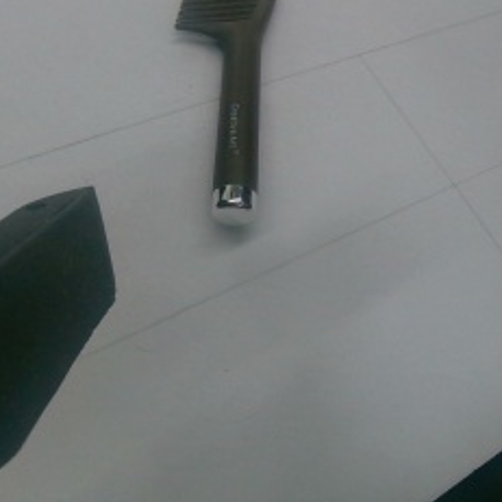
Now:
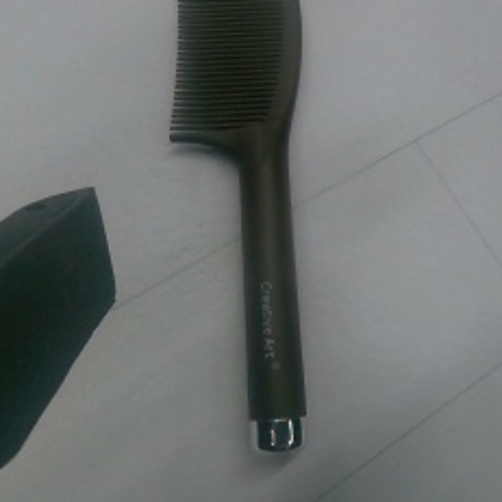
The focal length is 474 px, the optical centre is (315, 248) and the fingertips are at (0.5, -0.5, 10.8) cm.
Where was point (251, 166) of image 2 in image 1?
[233, 49]
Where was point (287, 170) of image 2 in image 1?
[260, 55]
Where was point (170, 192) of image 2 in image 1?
[170, 63]
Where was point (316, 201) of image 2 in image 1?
[281, 82]
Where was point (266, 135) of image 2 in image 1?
[247, 27]
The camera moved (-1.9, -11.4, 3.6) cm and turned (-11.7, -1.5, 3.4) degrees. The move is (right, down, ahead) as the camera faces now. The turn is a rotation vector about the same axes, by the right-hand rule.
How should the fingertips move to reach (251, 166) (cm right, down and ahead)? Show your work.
Match in image 1: (233, 49)
Lens distortion: small
With the camera's turn undone = (233, 49) rotated by (11.7, 1.5, -3.4) degrees = (221, -70)
Disparity in y = -70 − 166 = -236 px
Pixels from centre = -70 − 248 = -318 px
Depth = (focal length × move down − pixels from centre × move ahead) ÷ disparity = (474 × (-11.4) − (-318) × 3.6) ÷ (-236) = (-5403.6 − (-1144.8)) ÷ (-236) = -4258.8 ÷ (-236) = 18.0 cm
Right of the camera = (x − centre x) × depth ÷ focal length = (251 − 315) × 18.0 ÷ 474 = -2.4 cm
Down from the camera = (y − centre y) × depth ÷ focal length = (166 − 248) × 18.0 ÷ 474 = -3.1 cm
From the fingertips = (right, down, depth) − fingertips = (-2.4, -3.1, 18.0) − (0.5, -0.5, 10.8) = (-2.9, -2.6, 7.2) cm
Between the fingers? no
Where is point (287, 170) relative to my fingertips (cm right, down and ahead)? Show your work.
Match in image 1: (260, 55)
Lens distortion: small
With the camera's turn undone = (260, 55) rotated by (11.7, 1.5, -3.4) degrees = (251, -65)
Disparity in y = -65 − 170 = -235 px
Pixels from centre = -65 − 248 = -313 px
Depth = (focal length × move down − pixels from centre × move ahead) ÷ disparity = (474 × (-11.4) − (-313) × 3.6) ÷ (-235) = (-5403.6 − (-1126.8)) ÷ (-235) = -4276.8 ÷ (-235) = 18.2 cm
Right of the camera = (x − centre x) × depth ÷ focal length = (287 − 315) × 18.2 ÷ 474 = -1.1 cm
Down from the camera = (y − centre y) × depth ÷ focal length = (170 − 248) × 18.2 ÷ 474 = -3.0 cm
From the fingertips = (right, down, depth) − fingertips = (-1.1, -3.0, 18.2) − (0.5, -0.5, 10.8) = (-1.6, -2.5, 7.4) cm
Between the fingers? no
